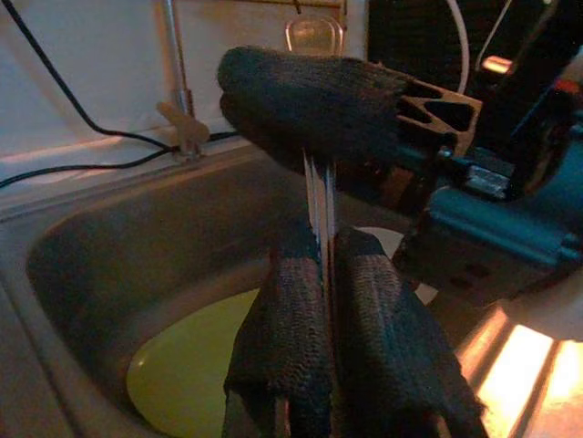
Q1. How much farther from the viewer is the surface at (223, 175) than the surface at (85, 422)?
A1. 322 millimetres

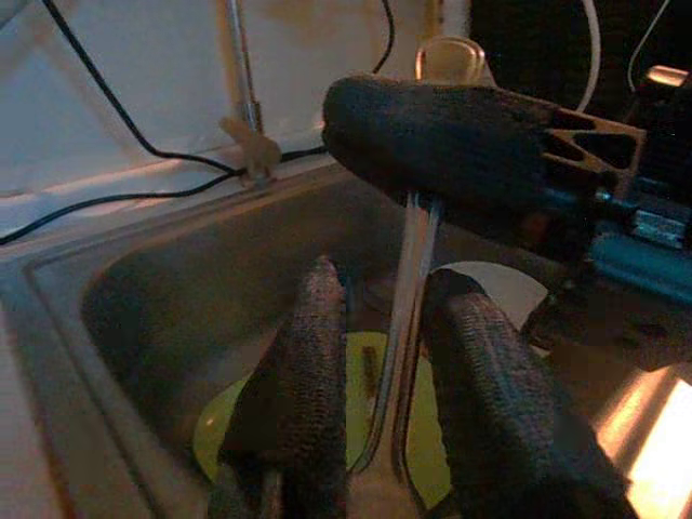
Q2. How much farther from the viewer is the surface at (158, 92) than the surface at (399, 182)?
A2. 349 millimetres

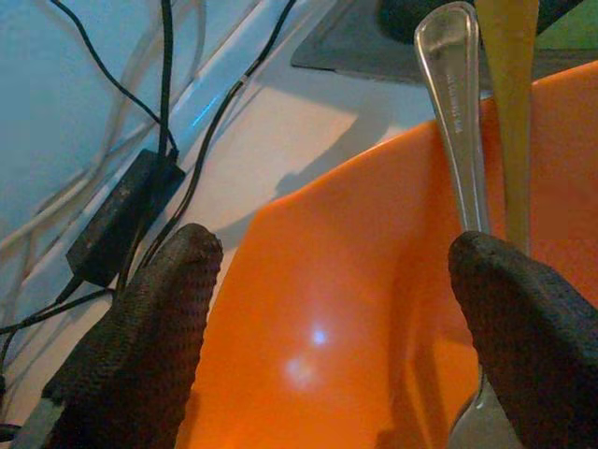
Q3. How much farther from the viewer is the power adapter located at (117, 220) than the spoon handle located at (453, 94)?
A3. 240 millimetres

